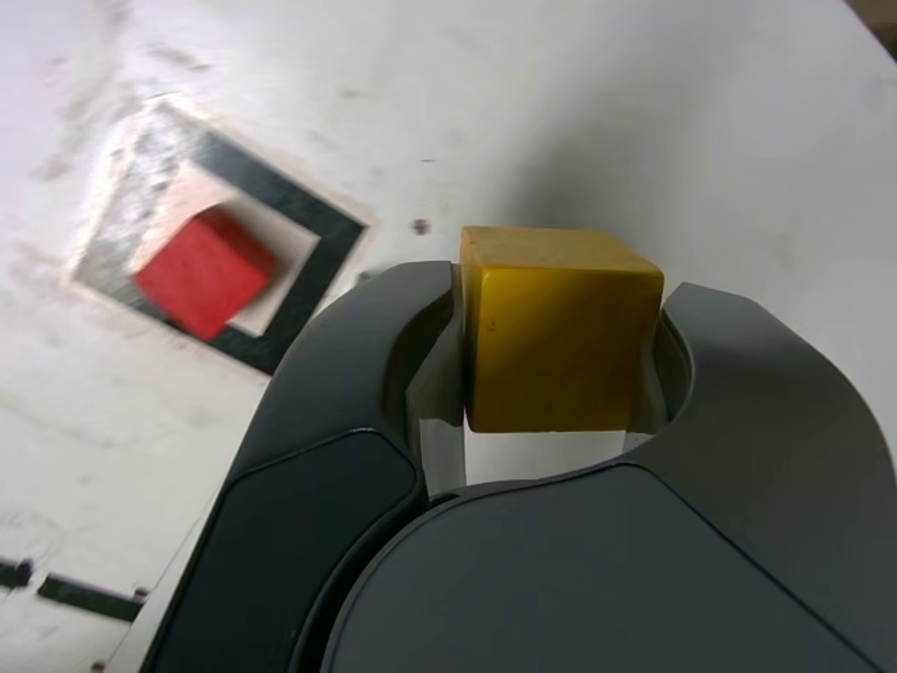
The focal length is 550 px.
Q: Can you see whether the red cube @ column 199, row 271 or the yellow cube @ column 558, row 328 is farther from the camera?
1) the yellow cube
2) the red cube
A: 2) the red cube
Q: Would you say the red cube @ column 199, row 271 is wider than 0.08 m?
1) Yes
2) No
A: 2) No
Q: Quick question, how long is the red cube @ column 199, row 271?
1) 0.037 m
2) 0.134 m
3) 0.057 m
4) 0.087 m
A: 3) 0.057 m
